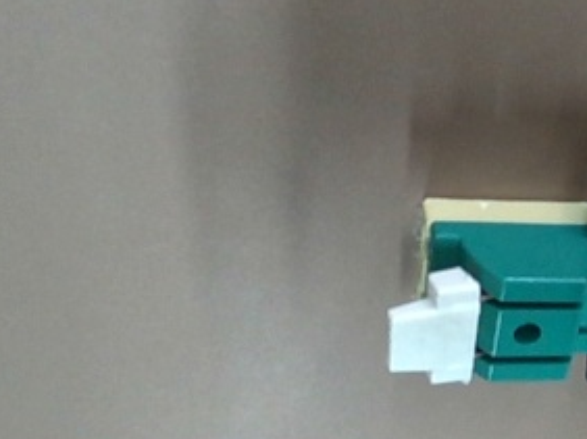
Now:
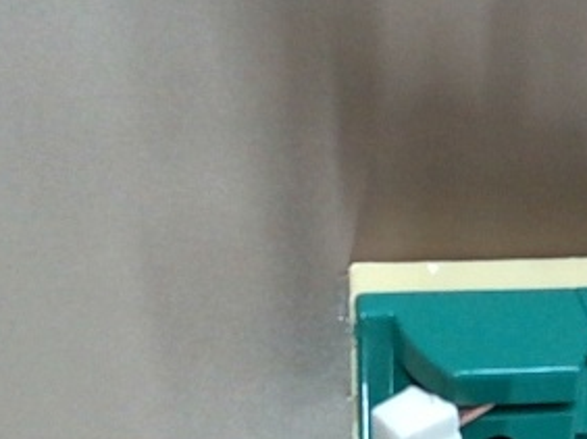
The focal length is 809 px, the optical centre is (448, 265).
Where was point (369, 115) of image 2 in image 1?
[447, 94]
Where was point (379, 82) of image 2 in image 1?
[457, 71]
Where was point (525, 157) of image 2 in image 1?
[555, 128]
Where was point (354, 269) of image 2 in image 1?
[427, 203]
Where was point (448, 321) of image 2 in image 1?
[497, 244]
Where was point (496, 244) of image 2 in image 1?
[528, 189]
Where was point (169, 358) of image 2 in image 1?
[285, 261]
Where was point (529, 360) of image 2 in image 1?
[553, 273]
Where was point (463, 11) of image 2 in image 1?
[520, 25]
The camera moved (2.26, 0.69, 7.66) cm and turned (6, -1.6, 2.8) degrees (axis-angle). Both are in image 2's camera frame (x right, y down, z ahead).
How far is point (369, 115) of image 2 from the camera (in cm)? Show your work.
Same point in image 1: (447, 94)
Lens distortion: small
With the camera's turn undone = (447, 94) rotated by (-6, 1.6, -2.8) degrees = (463, 181)
Parallax in x = 463 - 369 = 94 px
Pixels from centre = 463 - 448 = 15 px
Depth = (focal length * move right - pixels from centre * move ahead) / parallax = (809 * 2.26 - 15 * 7.66) / 94 = (1828.34 - 114.9) / 94 = 1713.44 / 94 = 18.2 cm
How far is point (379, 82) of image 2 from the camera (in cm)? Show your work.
Same point in image 1: (457, 71)
Lens distortion: small
With the camera's turn undone = (457, 71) rotated by (-6, 1.6, -2.8) degrees = (472, 158)
Parallax in x = 472 - 379 = 93 px
Pixels from centre = 472 - 448 = 24 px
Depth = (focal length * move right - pixels from centre * move ahead) / parallax = (809 * 2.26 - 24 * 7.66) / 93 = (1828.34 - 183.84) / 93 = 1644.5 / 93 = 17.7 cm
